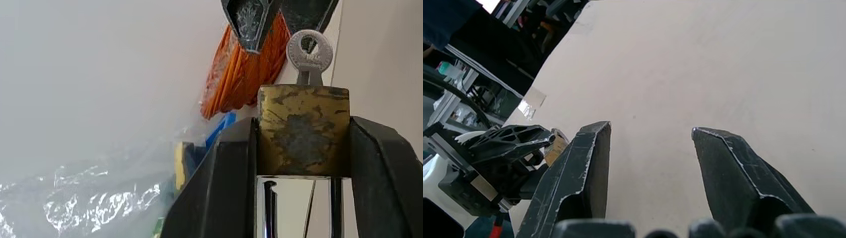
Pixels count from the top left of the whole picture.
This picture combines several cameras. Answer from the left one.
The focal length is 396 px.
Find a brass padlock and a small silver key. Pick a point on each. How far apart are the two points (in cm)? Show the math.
Brass padlock: at (302, 132), depth ~ 9.5 cm
Small silver key: at (310, 58), depth ~ 10.8 cm
Gap across the image ~ 2.0 cm
Depth gap = 10.8 - 9.5 = 1.3 cm
Total distance = sqrt(gap across the image**2 + depth gap**2) = sqrt(2.0**2 + 1.3**2) = 2.4 cm
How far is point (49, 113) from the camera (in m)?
0.616
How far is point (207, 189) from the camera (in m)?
0.069
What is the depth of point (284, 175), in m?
0.094
